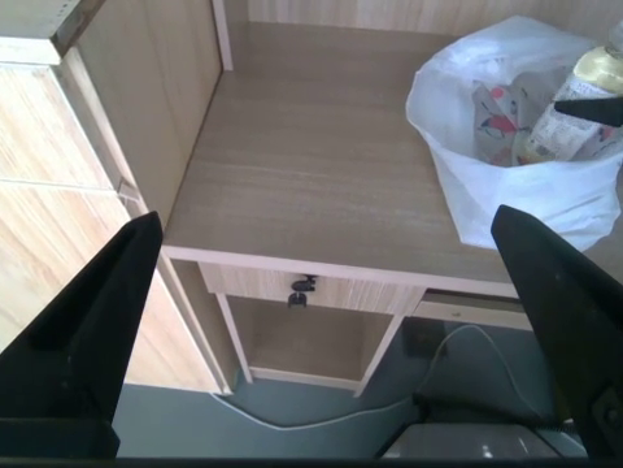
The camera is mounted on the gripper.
[INFO] farther from camera (the point at (x=255, y=37) vs the point at (x=312, y=421)): the point at (x=312, y=421)
[INFO] deeper object, the point at (x=239, y=125) vs the point at (x=377, y=238): the point at (x=239, y=125)
[INFO] the point at (x=415, y=61) camera distance: 703 mm
[INFO] the point at (x=304, y=176) depth (from camera): 552 mm
[INFO] depth of the point at (x=512, y=29): 601 mm
